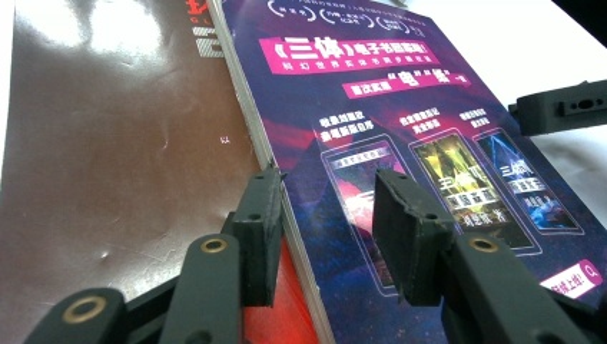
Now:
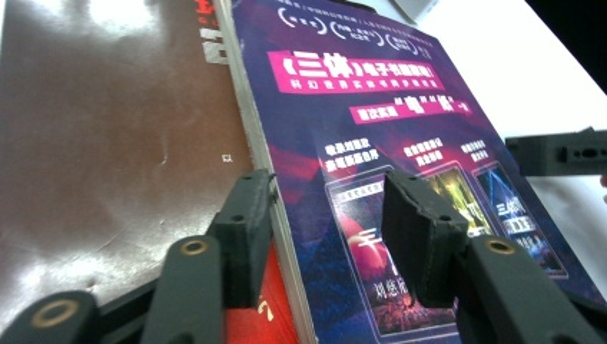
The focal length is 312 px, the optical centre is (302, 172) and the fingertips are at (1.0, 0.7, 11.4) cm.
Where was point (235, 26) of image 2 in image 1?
[226, 19]
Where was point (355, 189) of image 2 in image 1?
[351, 156]
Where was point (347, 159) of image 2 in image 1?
[341, 130]
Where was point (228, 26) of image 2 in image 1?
[221, 22]
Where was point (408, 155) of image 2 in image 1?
[404, 124]
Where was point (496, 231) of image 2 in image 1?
[500, 191]
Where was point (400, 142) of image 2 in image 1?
[395, 113]
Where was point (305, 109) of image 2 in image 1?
[298, 88]
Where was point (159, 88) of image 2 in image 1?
[157, 81]
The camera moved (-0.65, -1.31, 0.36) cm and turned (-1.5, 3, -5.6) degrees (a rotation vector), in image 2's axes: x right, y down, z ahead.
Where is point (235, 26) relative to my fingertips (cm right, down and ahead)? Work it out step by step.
In image 1: (226, 19)
Lens distortion: small
With the camera's turn undone = (226, 19) rotated by (1.5, -3, 5.6) degrees = (224, -1)
Shift in y = -1 − 26 = -27 px
Pixels from centre = -1 − 172 = -173 px
Depth = (focal length × move down − pixels from centre × move ahead) / shift = (312 × (-1.31) − (-173) × 0.36) / (-27) = (-408.72 − (-62.28)) / (-27) = -346.44 / (-27) = 12.8 cm
Right of the camera = (x − centre x) × depth / focal length = (235 − 302) × 12.8 / 312 = -2.7 cm
Down from the camera = (y − centre y) × depth / focal length = (26 − 172) × 12.8 / 312 = -6.0 cm
Offset = (right, down, depth) − fingertips = (-2.7, -6.0, 12.8) − (1.0, 0.7, 11.4) = (-3.7, -6.7, 1.4) cm
If I closed now, would that point be between the fingertips? no
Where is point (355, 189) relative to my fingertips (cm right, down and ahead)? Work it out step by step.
In image 1: (351, 156)
Lens distortion: small
With the camera's turn undone = (351, 156) rotated by (1.5, -3, 5.6) degrees = (336, 152)
Shift in y = 152 − 189 = -37 px
Pixels from centre = 152 − 172 = -20 px
Depth = (focal length × move down − pixels from centre × move ahead) / shift = (312 × (-1.31) − (-20) × 0.36) / (-37) = (-408.72 − (-7.2)) / (-37) = -401.52 / (-37) = 10.9 cm
Right of the camera = (x − centre x) × depth / focal length = (355 − 302) × 10.9 / 312 = 1.9 cm
Down from the camera = (y − centre y) × depth / focal length = (189 − 172) × 10.9 / 312 = 0.6 cm
Offset = (right, down, depth) − fingertips = (1.9, 0.6, 10.9) − (1.0, 0.7, 11.4) = (0.9, -0.1, -0.5) cm
If I closed now, would that point be between the fingertips? yes
